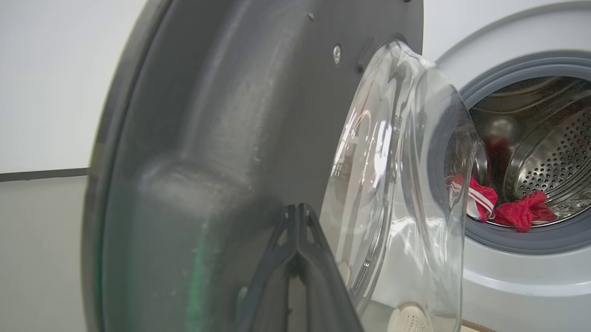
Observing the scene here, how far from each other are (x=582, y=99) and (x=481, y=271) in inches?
17.60

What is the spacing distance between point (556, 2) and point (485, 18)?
8.0 cm

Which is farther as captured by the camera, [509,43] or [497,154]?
[497,154]

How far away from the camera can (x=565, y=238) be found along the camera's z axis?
365 millimetres

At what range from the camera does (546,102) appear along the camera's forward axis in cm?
51.8

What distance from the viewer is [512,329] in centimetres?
43.4

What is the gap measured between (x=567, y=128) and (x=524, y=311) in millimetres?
427

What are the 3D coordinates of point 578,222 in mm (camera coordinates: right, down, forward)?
(467, 94, 372)

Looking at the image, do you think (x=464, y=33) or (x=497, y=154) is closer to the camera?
(x=464, y=33)

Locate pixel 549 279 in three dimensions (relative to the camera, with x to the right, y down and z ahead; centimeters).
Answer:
(43.9, 19.7, 39.4)

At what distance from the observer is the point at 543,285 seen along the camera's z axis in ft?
1.31

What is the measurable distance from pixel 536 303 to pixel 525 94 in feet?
1.41

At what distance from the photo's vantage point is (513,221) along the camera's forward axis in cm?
43.8

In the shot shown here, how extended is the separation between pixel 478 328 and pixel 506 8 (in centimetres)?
53.7

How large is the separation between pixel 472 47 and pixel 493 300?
448 millimetres

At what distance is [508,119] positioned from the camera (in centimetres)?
57.3

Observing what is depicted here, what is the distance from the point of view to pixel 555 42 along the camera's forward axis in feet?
0.99

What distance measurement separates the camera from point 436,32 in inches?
14.00

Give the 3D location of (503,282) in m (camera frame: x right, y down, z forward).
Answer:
(0.384, 0.215, 0.433)

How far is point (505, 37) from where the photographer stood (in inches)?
12.91
